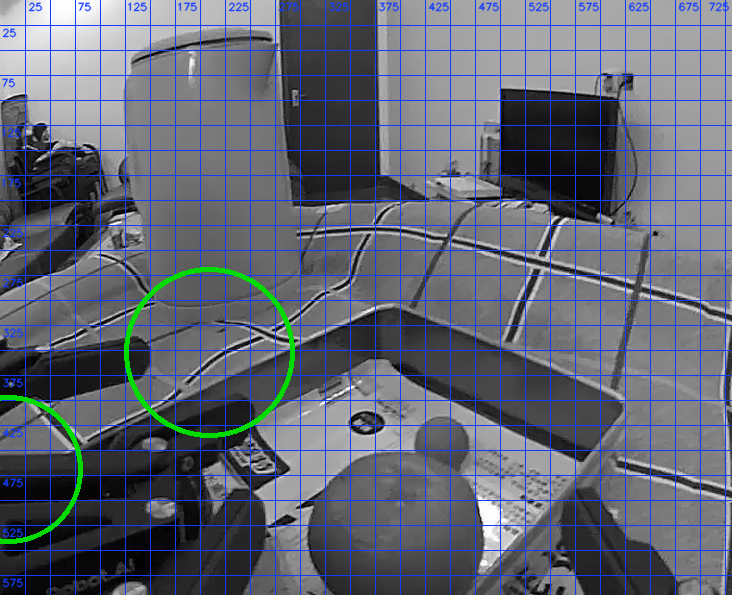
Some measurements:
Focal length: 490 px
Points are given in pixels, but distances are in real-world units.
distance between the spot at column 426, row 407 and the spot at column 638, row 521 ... 5.0 in
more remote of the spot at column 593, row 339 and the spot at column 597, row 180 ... the spot at column 597, row 180
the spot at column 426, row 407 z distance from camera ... 10.1 in
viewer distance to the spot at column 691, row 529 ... 6.2 in
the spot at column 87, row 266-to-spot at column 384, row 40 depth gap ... 144.6 in
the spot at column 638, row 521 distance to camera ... 6.7 in
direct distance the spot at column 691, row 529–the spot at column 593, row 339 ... 6.1 in
